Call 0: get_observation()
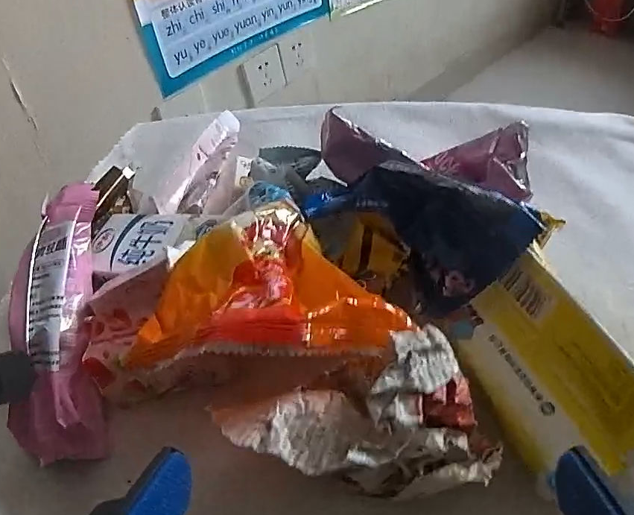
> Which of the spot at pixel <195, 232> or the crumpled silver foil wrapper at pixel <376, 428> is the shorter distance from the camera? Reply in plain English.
From the camera's viewpoint, the closer of the spot at pixel <195, 232> and the crumpled silver foil wrapper at pixel <376, 428> is the crumpled silver foil wrapper at pixel <376, 428>.
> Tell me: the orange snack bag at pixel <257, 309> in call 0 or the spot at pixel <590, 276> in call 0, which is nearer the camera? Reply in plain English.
Of the orange snack bag at pixel <257, 309> in call 0 and the spot at pixel <590, 276> in call 0, the lower depth value goes to the orange snack bag at pixel <257, 309> in call 0.
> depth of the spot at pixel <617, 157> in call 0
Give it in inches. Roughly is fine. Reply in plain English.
Looking through the camera, the spot at pixel <617, 157> in call 0 is about 12 inches away.
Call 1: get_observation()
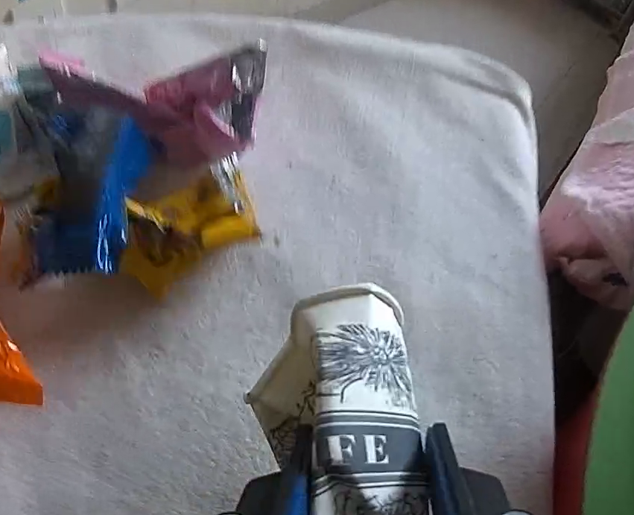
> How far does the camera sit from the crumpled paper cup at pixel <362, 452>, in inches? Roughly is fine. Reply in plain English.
Seen from the camera, the crumpled paper cup at pixel <362, 452> lies at a depth of 4 inches.
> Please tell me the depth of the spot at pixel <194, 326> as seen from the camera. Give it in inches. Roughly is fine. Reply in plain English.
The estimated depth of the spot at pixel <194, 326> from the camera is 7 inches.
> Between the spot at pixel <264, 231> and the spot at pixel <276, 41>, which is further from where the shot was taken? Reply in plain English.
Seen from the camera, of the spot at pixel <276, 41> and the spot at pixel <264, 231> the further one is the spot at pixel <276, 41>.
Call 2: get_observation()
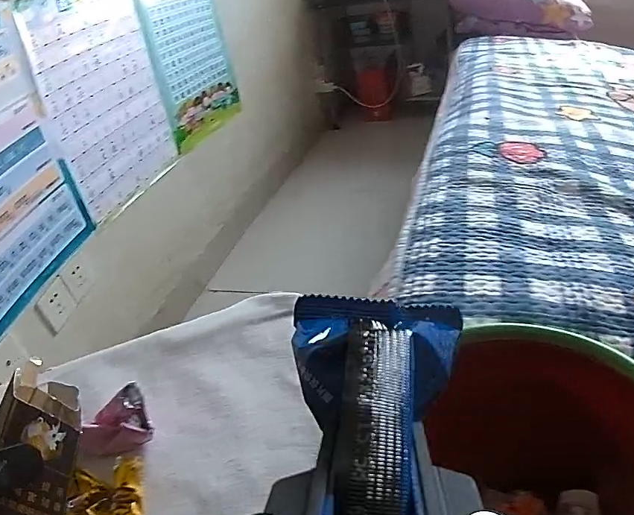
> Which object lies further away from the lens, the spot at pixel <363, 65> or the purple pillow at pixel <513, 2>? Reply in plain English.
Checking the spot at pixel <363, 65> against the purple pillow at pixel <513, 2>, the farther from the camera turns out to be the spot at pixel <363, 65>.
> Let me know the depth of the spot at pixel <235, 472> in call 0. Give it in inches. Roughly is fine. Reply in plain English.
Measured from the camera, the spot at pixel <235, 472> in call 0 is 8 inches away.
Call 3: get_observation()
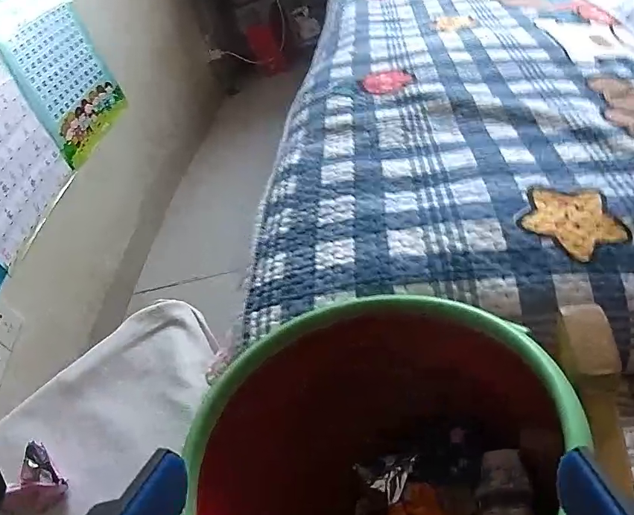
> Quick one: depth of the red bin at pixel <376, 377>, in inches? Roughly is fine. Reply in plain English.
The depth of the red bin at pixel <376, 377> is 13 inches.
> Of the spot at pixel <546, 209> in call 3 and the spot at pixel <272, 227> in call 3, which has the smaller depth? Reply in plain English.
When the spot at pixel <546, 209> in call 3 and the spot at pixel <272, 227> in call 3 are compared by distance to the camera, the closer is the spot at pixel <546, 209> in call 3.
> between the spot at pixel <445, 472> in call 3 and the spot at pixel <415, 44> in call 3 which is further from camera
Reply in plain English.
Between the spot at pixel <445, 472> in call 3 and the spot at pixel <415, 44> in call 3, the object deeper in the scene is the spot at pixel <415, 44> in call 3.
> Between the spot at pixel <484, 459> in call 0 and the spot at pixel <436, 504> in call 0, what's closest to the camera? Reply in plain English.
Of the spot at pixel <484, 459> in call 0 and the spot at pixel <436, 504> in call 0, the lower depth value goes to the spot at pixel <484, 459> in call 0.
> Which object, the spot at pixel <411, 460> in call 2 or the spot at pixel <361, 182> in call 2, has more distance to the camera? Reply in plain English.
Of the pair the spot at pixel <411, 460> in call 2 and the spot at pixel <361, 182> in call 2, the one farther out is the spot at pixel <361, 182> in call 2.
